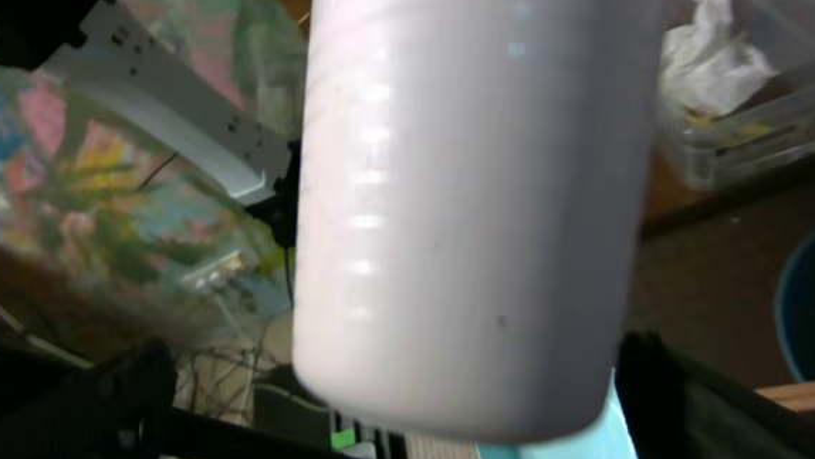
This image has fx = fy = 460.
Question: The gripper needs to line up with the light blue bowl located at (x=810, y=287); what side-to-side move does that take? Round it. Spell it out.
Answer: Right by twenty-nine centimetres

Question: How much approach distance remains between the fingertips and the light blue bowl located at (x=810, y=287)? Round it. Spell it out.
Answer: Nineteen centimetres

